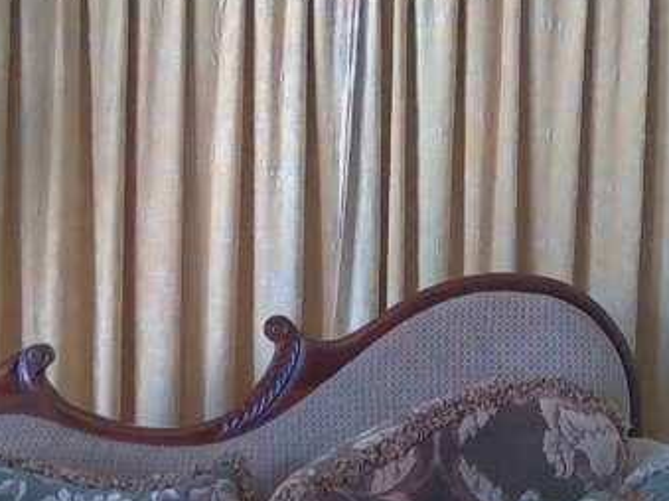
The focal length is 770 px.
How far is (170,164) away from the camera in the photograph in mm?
2283

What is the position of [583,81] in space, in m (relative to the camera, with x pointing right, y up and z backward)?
(0.725, 0.487, -2.360)

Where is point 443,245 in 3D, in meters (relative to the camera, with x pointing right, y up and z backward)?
(0.320, 0.010, -2.329)

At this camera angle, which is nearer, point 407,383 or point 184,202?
point 407,383

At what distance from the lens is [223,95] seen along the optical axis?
7.565 feet

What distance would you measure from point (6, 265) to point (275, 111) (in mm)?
927

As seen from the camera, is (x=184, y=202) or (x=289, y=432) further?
(x=184, y=202)

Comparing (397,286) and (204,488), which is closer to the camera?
(204,488)

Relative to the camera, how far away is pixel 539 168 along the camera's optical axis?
7.699 ft

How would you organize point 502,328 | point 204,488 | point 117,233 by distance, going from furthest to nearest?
point 117,233, point 502,328, point 204,488

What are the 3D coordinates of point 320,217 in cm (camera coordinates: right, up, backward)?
(-4.2, 9.1, -228.3)

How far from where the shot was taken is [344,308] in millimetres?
2262

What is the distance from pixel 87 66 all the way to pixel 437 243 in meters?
1.161

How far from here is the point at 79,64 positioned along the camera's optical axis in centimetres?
231.7

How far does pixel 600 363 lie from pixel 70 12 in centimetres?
177.2

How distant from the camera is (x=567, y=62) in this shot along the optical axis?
2364 mm

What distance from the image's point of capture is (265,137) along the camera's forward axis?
2.297m

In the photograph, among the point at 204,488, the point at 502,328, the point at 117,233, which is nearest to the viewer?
the point at 204,488

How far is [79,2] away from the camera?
2.329m

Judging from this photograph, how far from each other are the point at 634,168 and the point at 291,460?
1.375 m

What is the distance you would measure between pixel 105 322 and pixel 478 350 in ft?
3.780

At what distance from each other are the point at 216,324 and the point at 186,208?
1.158ft

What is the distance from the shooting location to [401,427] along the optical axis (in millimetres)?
1487
